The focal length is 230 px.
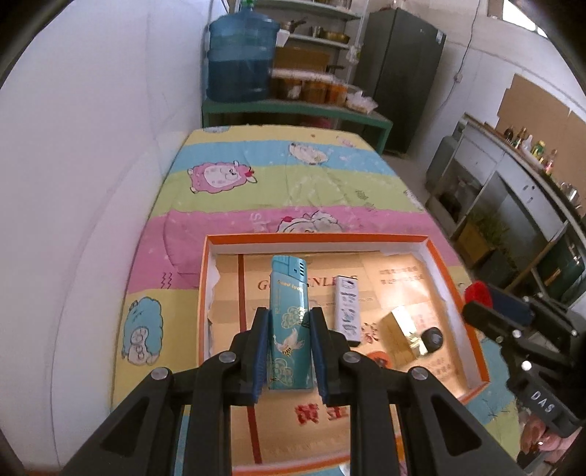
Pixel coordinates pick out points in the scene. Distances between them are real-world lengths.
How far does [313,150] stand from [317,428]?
0.505 m

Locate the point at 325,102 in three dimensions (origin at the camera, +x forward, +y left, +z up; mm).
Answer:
(802, -151, 665)

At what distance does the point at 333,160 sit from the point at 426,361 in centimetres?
42.3

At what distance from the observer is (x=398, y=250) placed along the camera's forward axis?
0.292 meters

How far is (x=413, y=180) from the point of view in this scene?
1638 millimetres

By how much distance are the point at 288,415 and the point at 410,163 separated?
233.8cm

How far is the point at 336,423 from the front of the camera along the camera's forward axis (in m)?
0.156

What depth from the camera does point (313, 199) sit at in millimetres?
348

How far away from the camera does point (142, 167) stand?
0.265 m

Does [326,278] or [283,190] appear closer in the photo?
[326,278]

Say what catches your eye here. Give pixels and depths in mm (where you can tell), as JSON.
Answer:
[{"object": "orange-rimmed tray", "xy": [318, 238], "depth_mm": 258}, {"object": "gold lighter", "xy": [405, 327], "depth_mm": 203}, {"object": "teal lighter", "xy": [288, 322], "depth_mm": 116}, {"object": "orange cap", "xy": [377, 358]}]

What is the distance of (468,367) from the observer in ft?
0.616

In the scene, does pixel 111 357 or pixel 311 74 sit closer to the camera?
pixel 111 357

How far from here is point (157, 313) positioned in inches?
7.77

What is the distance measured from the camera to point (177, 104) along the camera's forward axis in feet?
1.265

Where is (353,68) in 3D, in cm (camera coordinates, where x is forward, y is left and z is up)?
(137.1, -54.5, 161.0)

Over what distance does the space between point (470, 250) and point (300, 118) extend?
4.343 ft

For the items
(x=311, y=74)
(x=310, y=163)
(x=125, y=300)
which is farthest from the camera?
(x=311, y=74)
